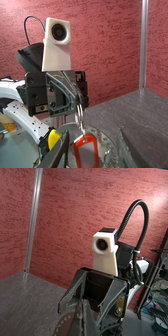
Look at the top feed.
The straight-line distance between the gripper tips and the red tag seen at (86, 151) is 1.4 cm.
